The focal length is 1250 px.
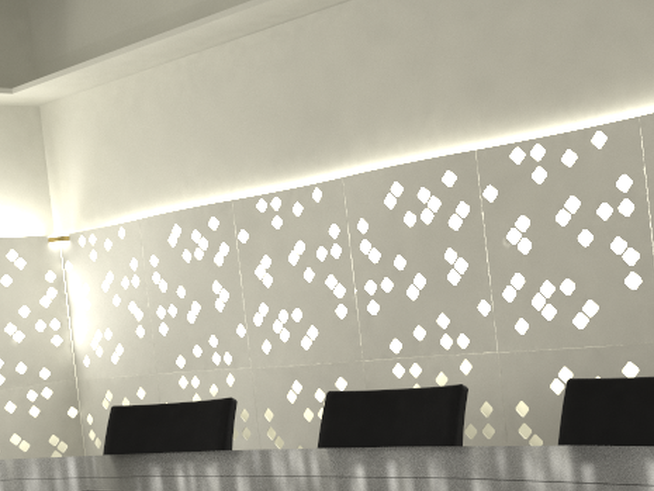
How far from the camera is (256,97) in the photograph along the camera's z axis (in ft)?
15.8

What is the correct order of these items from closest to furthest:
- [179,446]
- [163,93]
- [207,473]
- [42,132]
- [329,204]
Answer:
1. [207,473]
2. [179,446]
3. [329,204]
4. [163,93]
5. [42,132]

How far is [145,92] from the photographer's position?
17.3 feet

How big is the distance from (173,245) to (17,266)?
0.89m

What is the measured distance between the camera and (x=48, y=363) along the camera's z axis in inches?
219

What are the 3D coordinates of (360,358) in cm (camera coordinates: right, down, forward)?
(12, 40, 439)

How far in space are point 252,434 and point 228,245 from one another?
74 cm

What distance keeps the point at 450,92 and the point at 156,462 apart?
1813 mm

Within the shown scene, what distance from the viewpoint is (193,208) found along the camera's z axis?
4966mm

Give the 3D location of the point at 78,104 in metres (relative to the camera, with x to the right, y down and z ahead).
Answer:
(-1.10, -0.62, 5.63)

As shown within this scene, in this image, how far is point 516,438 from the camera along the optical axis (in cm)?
393

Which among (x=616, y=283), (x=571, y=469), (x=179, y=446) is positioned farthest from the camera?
(x=616, y=283)

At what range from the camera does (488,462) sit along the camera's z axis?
7.42 ft

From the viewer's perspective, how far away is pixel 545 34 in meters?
3.88

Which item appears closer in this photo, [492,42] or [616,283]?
[616,283]

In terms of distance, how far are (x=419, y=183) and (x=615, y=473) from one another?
2.25 metres

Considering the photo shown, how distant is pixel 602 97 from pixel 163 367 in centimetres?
230

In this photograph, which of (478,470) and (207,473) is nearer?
(478,470)

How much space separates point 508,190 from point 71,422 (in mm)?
2586

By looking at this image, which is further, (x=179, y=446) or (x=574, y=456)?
(x=179, y=446)

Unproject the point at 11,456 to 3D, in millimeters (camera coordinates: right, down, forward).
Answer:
(-1357, 910, 5366)

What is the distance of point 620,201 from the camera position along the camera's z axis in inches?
143

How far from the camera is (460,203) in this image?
4045mm
